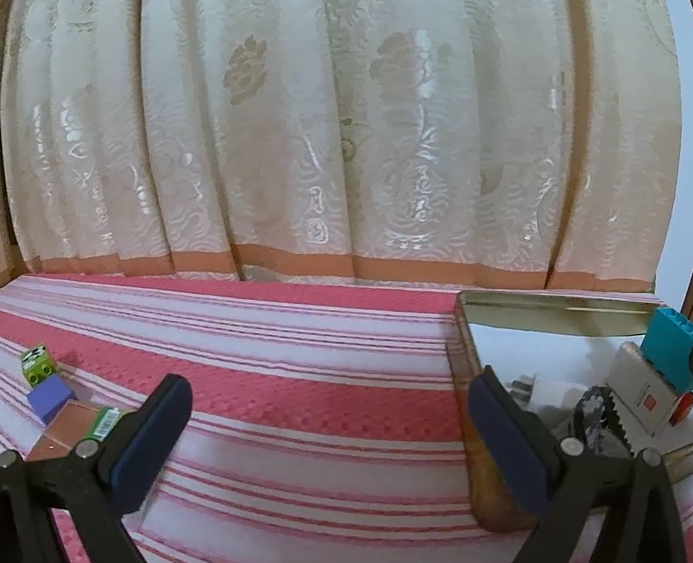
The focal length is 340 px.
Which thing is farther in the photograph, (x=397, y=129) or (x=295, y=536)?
(x=397, y=129)

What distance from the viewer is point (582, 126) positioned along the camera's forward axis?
0.300m

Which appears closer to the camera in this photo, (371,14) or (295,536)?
(295,536)

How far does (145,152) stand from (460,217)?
15.55 inches

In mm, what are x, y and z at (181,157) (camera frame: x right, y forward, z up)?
(-190, 335, 146)

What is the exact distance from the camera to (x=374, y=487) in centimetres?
16.8

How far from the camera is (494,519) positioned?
129 millimetres

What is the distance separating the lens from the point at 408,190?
0.366m

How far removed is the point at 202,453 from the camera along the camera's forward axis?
0.179 meters

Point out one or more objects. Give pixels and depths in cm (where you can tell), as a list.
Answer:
- cream curtain (311,100): 31.2 cm
- flat brown pack (67,435): 14.5 cm
- green cube (37,362)
- purple block (50,400)
- tray (556,304): 28.9 cm

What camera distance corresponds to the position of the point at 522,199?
1.196ft

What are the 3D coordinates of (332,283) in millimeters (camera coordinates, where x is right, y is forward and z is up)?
(-18, 416, -2)

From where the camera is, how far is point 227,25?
305 millimetres

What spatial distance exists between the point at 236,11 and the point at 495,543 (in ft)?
1.784

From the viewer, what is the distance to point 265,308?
35.7 centimetres

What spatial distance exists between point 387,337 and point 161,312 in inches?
9.91

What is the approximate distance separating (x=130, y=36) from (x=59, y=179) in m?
0.246

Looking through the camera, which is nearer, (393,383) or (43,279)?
(393,383)
